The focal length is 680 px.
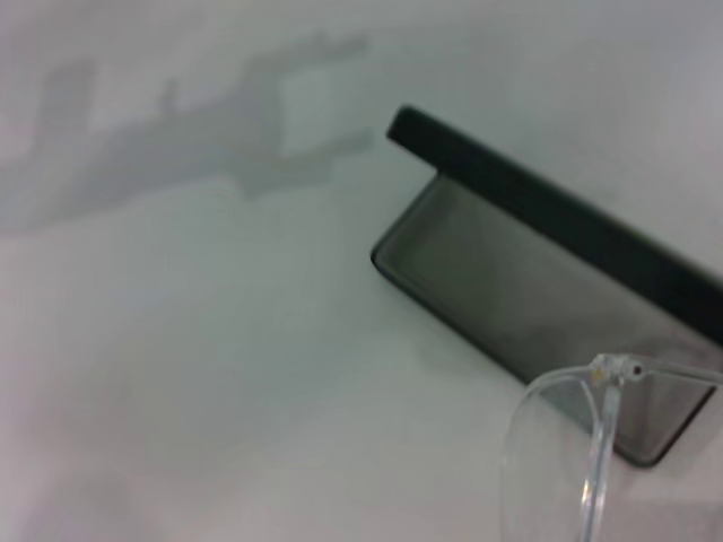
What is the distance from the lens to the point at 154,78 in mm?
476

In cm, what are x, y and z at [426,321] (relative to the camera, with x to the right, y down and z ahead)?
(2.9, 2.4, 33.9)

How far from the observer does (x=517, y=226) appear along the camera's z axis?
0.34 meters

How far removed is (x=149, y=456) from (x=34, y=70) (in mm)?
329

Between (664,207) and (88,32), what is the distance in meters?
0.43

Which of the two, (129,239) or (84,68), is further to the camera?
(84,68)

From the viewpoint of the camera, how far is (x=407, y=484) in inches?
12.21

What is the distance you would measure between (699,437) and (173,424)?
25.0 centimetres

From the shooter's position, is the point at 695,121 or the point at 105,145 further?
the point at 105,145

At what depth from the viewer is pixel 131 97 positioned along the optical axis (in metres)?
0.47

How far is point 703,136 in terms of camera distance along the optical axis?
328mm

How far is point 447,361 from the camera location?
32.8 cm

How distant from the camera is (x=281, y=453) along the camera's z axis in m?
0.34

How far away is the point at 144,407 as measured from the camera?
0.37m

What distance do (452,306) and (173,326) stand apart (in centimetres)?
16.0

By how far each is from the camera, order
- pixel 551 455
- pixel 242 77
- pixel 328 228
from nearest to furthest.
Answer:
pixel 551 455
pixel 328 228
pixel 242 77

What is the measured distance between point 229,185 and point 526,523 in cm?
25.2

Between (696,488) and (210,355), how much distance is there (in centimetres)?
24.0

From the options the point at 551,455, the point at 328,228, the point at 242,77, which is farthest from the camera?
the point at 242,77

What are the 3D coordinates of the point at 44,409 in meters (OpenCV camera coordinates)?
(-0.184, 0.077, 0.391)

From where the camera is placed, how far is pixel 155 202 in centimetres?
42.9

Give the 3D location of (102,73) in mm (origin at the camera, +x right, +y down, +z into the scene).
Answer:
(-191, -143, 495)

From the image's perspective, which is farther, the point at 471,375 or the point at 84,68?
the point at 84,68
